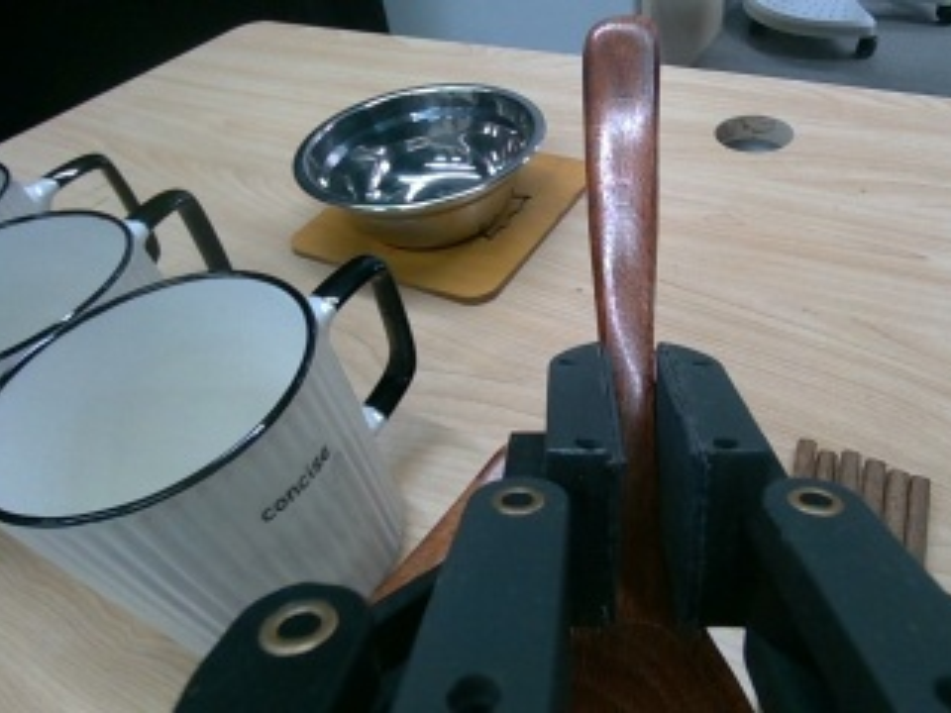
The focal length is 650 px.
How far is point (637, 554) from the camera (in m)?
0.086
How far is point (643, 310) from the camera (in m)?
0.095
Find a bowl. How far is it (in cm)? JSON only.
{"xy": [417, 155], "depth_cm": 38.7}
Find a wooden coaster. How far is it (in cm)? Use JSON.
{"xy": [465, 271], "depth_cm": 33.7}
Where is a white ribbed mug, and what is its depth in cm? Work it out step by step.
Location: (170, 450)
Edges: (6, 531), (408, 384)
Size in the image = √((408 − 6)² + (531 − 384)²) = 428 px
True size ≈ 13.1 cm
Distance from the camera = focal length × true size / size in the image = 650 × 13.1 / 428 = 19.9 cm
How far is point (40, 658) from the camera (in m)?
0.221
